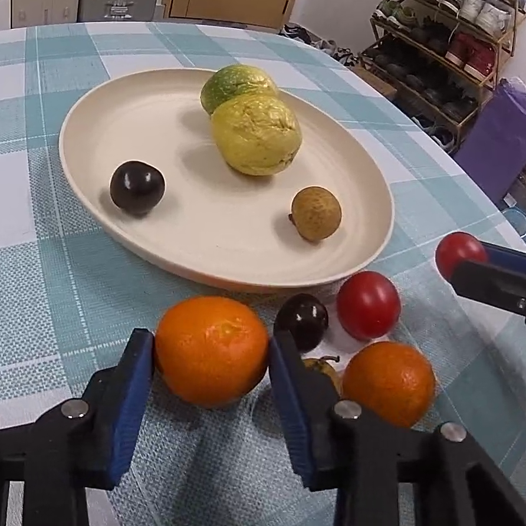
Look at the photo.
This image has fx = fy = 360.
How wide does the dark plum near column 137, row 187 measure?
approx. 2.6 cm
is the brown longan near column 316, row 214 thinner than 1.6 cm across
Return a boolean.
false
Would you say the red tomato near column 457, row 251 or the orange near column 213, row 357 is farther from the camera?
the red tomato
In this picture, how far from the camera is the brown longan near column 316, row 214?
approx. 17.8 cm
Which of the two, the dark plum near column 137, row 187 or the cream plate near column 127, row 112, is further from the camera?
the cream plate
